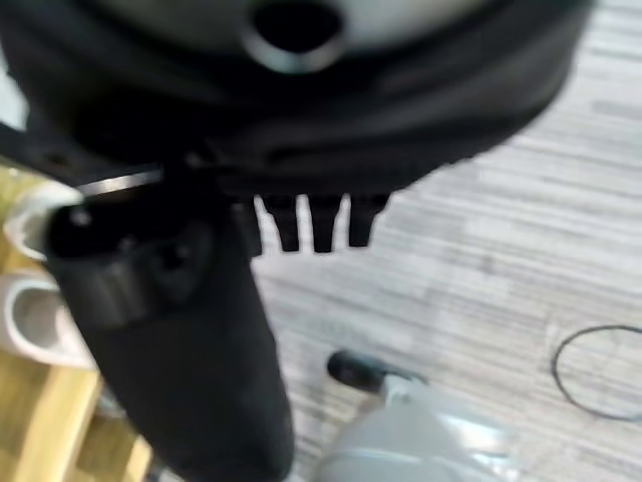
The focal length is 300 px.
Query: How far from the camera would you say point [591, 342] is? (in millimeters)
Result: Depth: 526 millimeters.
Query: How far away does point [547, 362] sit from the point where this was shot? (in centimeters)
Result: Its depth is about 53.6 centimeters.
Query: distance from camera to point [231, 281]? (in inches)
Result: Depth: 2.9 inches.
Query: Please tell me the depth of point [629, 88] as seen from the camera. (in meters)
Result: It's 0.584 meters away.
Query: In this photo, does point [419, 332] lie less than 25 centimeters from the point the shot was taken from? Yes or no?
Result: No.
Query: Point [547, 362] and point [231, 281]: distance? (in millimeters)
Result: Around 656 millimeters, point to point.
